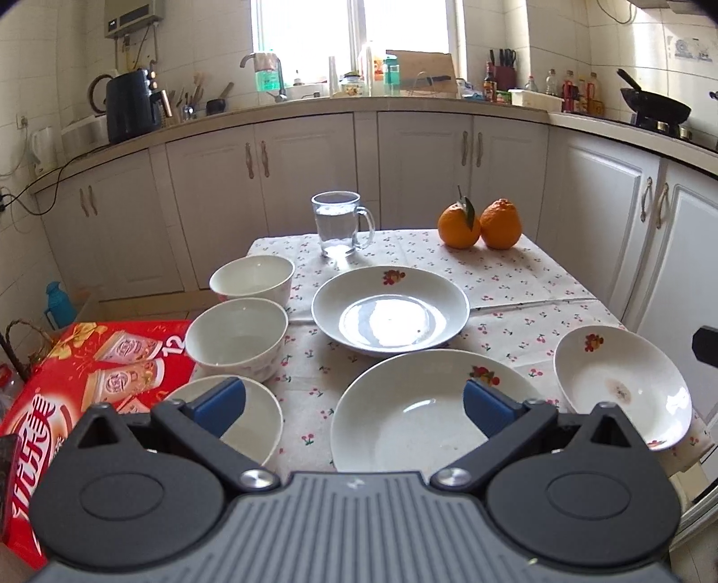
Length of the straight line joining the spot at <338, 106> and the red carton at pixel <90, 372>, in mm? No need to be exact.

1097 mm.

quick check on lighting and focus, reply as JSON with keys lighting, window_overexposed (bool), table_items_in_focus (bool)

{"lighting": "bright daylight from the window at the back", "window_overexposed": true, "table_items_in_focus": true}

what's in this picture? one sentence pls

A gripper faces a kitchen table with a floral cloth holding white bowls and plates, a glass mug and two orange fruits, with white cabinets and a cluttered counter behind.

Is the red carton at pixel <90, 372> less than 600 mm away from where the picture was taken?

Yep.

